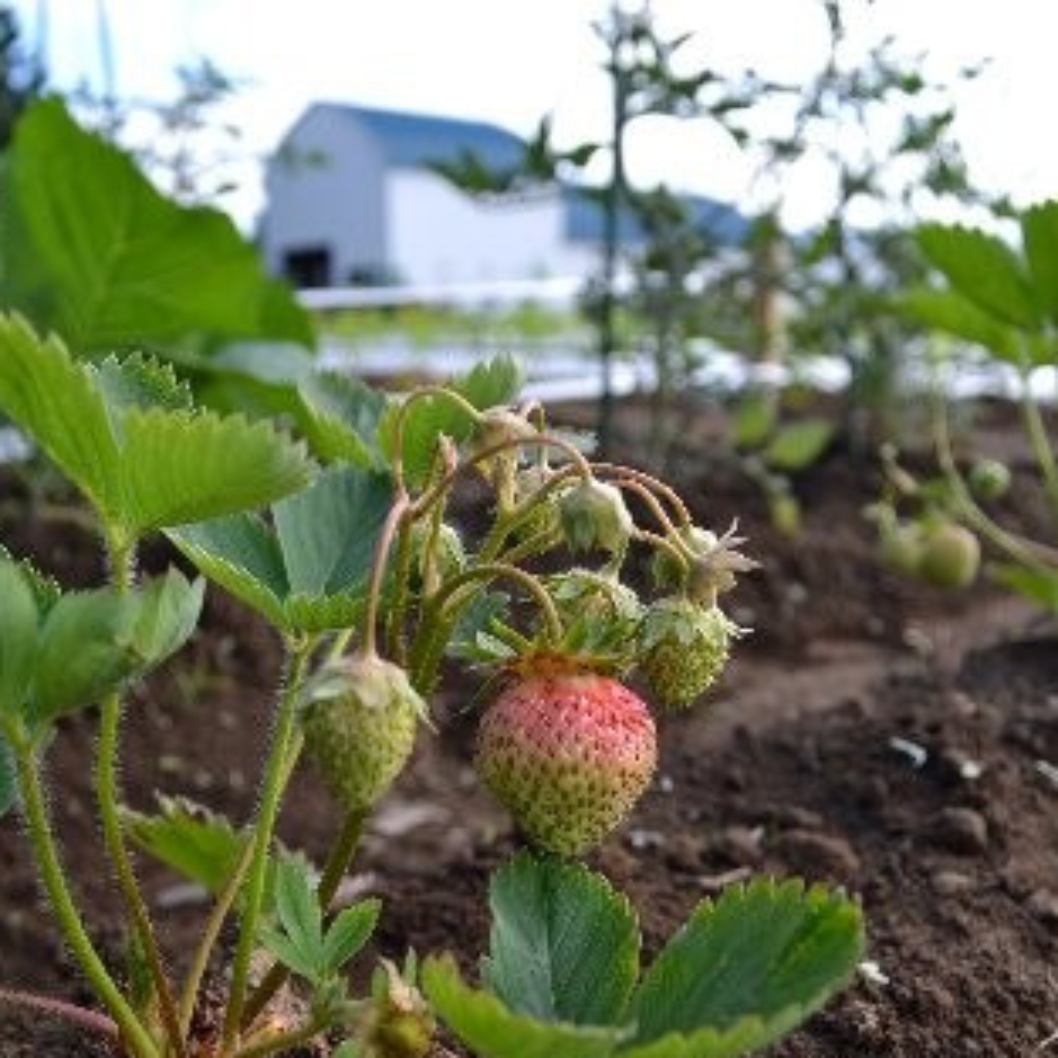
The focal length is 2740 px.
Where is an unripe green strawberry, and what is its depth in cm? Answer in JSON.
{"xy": [566, 758], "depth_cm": 43.8}
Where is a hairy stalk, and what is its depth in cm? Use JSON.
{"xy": [119, 836], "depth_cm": 45.3}
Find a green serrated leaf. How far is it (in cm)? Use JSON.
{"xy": [113, 420], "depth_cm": 41.4}
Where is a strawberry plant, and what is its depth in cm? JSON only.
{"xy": [336, 711], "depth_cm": 41.1}
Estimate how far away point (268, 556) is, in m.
0.466
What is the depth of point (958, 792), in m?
0.662
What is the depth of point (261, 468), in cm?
40.9
